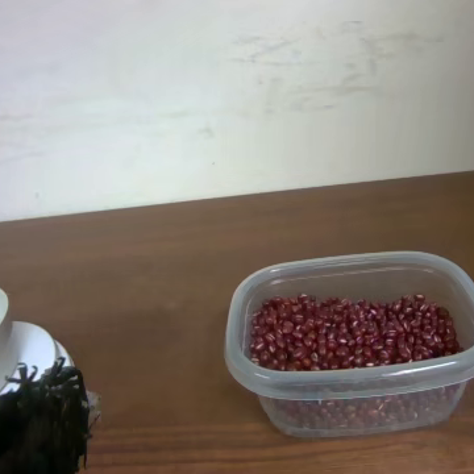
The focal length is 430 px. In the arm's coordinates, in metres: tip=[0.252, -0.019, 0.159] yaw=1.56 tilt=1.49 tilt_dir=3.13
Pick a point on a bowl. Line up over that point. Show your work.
Bowl: pixel (349, 402)
Spot straight below the gripper: below the image
Offset right in the image ≈ 0.015 m
Offset up in the image ≈ 0.099 m
Image right, in the arm's axes = (cos(yaw), sin(yaw)) = (cos(1.56), sin(1.56)) = (0.011, 1.000)
Image up, in the arm's axes = (-sin(yaw), cos(yaw)) = (-1.000, 0.011)
Move = offset right × image right + offset up × image up = 0.015 × (0.011, 1.000) + 0.099 × (-1.000, 0.011) = (-0.099, 0.016) m
Goal = tip + move = (0.252, -0.019) + (-0.099, 0.016) = (0.153, -0.003) m
Length of the move = √((-0.099)² + 0.016²) = 0.100 m
Lined up before moving (within 0.02 m)? 0.100 ≥ 0.02, so no
